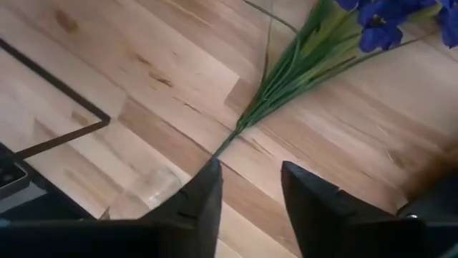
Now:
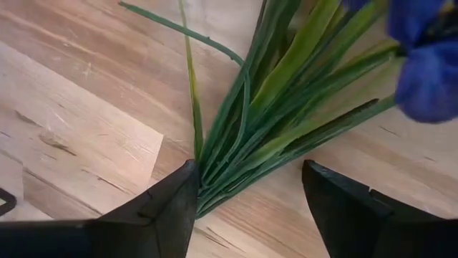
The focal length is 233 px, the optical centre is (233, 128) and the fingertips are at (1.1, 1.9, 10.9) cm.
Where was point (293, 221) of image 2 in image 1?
[308, 134]
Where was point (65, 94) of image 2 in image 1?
[181, 46]
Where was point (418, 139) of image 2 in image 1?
[376, 85]
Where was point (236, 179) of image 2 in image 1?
[279, 97]
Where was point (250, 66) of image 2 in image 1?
[301, 36]
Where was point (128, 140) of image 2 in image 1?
[215, 78]
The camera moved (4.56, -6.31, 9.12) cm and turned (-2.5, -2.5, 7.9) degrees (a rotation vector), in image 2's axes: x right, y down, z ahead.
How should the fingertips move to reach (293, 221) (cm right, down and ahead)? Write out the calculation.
In image 1: (308, 134)
Lens distortion: small
Without the rotation = (308, 134) rotated by (2.5, 2.5, -7.9) degrees = (319, 113)
Shift in y = 113 − 221 = -108 px
Pixels from centre = 113 − 128 = -15 px
Depth = (focal length × move down − pixels from centre × move ahead) / shift = (233 × (-6.31) − (-15) × 9.12) / (-108) = (-1470.23 − (-136.8)) / (-108) = -1333.43 / (-108) = 12.3 cm
Right of the camera = (x − centre x) × depth / focal length = (293 − 233) × 12.3 / 233 = 3.2 cm
Down from the camera = (y − centre y) × depth / focal length = (221 − 128) × 12.3 / 233 = 4.9 cm
Offset = (right, down, depth) − fingertips = (3.2, 4.9, 12.3) − (1.1, 1.9, 10.9) = (2.1, 3.0, 1.4) cm
Between the fingers? no
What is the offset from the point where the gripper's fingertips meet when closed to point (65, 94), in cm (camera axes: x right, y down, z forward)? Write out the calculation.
In image 1: (181, 46)
Lens distortion: small
Without the rotation = (181, 46) rotated by (2.5, 2.5, -7.9) degrees = (179, 43)
Shift in x = 179 − 65 = 114 px
Pixels from centre = 179 − 233 = -54 px
Depth = (focal length × move right − pixels from centre × move ahead) / shift = (233 × 4.56 − (-54) × 9.12) / 114 = (1062.48 − (-492.48)) / 114 = 1554.96 / 114 = 13.6 cm
Right of the camera ≈ -10.0 cm
Down from the camera ≈ -2.0 cm
Offset = (right, down, depth) − fingertips = (-10.0, -2.0, 13.6) − (1.1, 1.9, 10.9) = (-11.1, -3.9, 2.7) cm
Between the fingers? no
